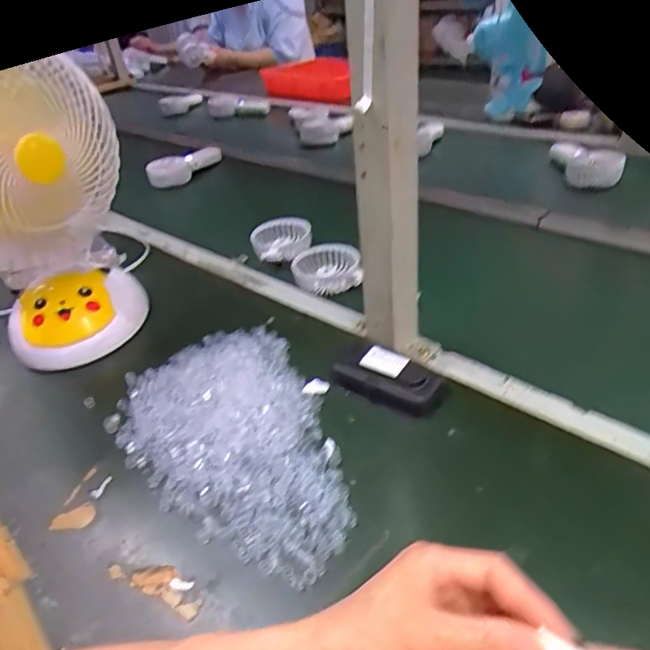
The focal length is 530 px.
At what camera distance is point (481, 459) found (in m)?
0.43

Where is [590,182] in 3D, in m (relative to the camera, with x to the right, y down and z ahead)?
(0.450, -0.241, 0.894)

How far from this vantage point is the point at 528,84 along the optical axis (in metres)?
1.21

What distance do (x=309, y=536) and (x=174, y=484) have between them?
0.12 m

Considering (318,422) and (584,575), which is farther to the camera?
(318,422)

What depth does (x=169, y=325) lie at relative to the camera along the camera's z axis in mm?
643

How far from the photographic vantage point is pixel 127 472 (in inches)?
17.95

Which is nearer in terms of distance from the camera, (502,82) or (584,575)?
(584,575)

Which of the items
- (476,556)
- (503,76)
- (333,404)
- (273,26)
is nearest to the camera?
(476,556)

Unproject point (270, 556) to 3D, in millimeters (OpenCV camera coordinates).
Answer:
(-39, 166, 377)

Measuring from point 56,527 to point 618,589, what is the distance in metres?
0.42

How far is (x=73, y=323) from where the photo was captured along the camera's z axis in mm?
586

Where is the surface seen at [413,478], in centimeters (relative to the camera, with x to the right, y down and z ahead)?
(7.2, 12.5, 43.0)

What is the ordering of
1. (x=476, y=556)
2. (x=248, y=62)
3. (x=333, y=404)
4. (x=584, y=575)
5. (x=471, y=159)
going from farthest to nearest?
(x=248, y=62), (x=471, y=159), (x=333, y=404), (x=584, y=575), (x=476, y=556)

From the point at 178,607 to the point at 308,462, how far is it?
0.454 feet

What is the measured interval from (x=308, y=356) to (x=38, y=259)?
12.76 inches

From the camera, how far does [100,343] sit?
0.58 metres

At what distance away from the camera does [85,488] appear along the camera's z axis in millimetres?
449

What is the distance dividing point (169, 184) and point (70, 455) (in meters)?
0.61

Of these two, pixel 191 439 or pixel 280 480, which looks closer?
pixel 280 480

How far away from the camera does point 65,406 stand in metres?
0.59

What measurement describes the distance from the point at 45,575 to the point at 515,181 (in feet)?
3.20

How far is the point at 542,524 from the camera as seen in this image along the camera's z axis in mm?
398
